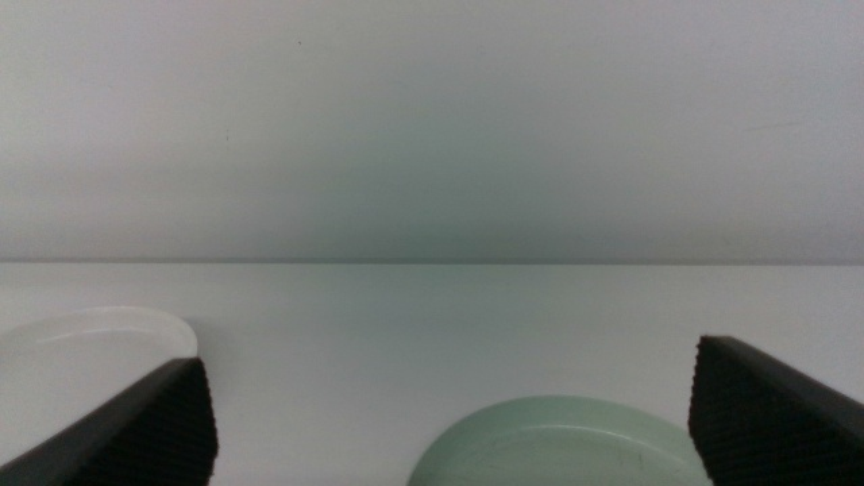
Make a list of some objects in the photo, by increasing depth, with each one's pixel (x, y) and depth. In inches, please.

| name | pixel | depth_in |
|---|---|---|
| green plate | [529, 440] | 15.6 |
| white plate | [56, 371] | 17.6 |

